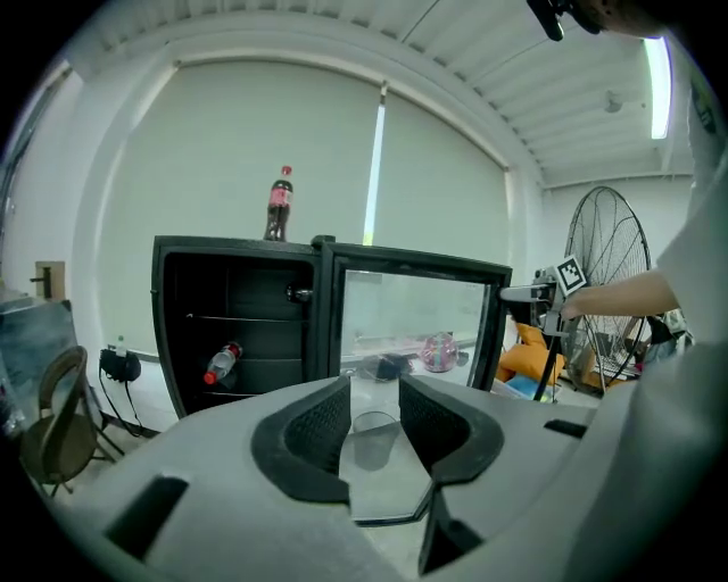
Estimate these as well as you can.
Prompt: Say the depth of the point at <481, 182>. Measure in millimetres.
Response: Depth: 1355 mm.

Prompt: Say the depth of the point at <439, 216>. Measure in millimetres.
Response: Depth: 1173 mm.

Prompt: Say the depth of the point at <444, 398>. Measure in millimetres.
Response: Depth: 66 mm.

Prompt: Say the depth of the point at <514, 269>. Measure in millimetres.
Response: Depth: 1597 mm.

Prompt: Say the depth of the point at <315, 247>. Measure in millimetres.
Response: Depth: 323 mm.

